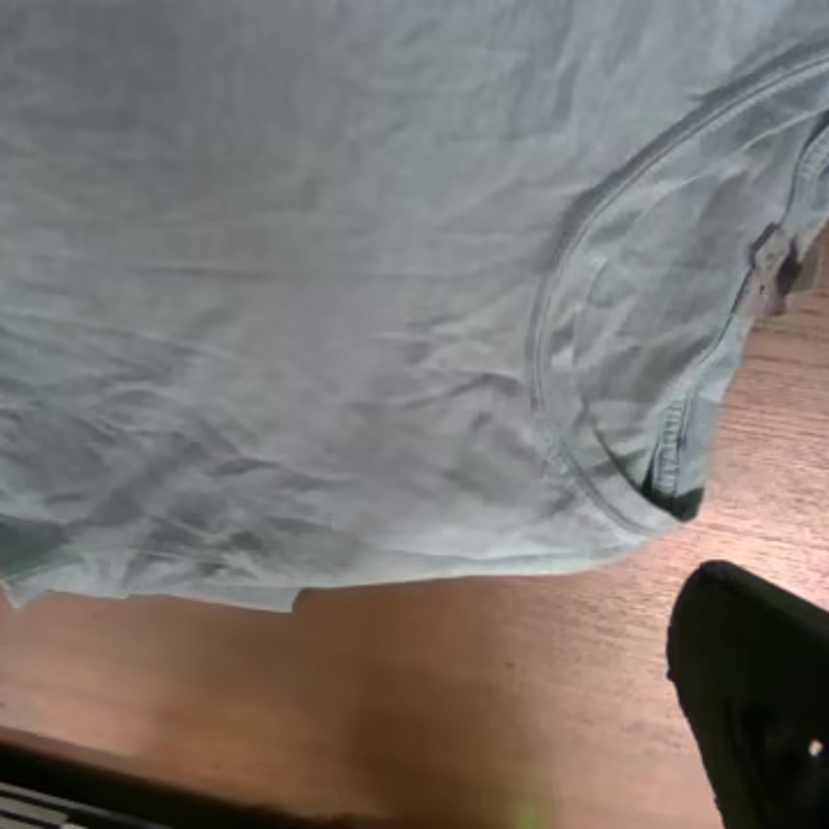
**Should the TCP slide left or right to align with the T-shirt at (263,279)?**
left

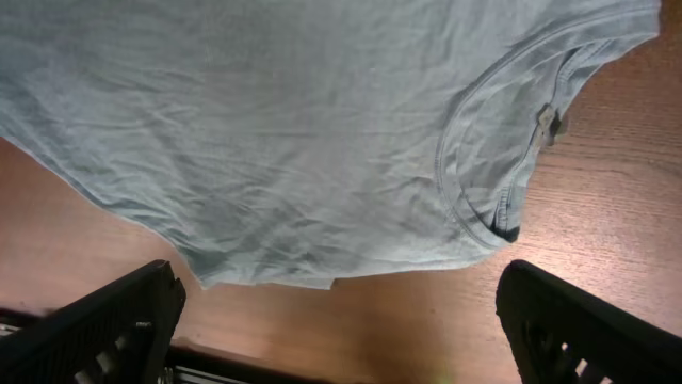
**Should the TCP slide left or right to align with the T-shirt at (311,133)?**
left

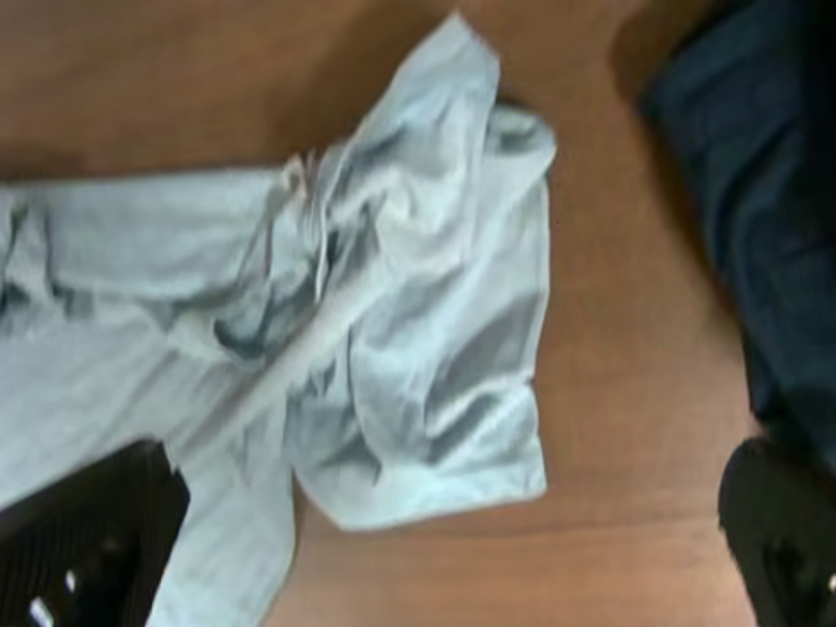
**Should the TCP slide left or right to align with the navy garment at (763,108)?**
right

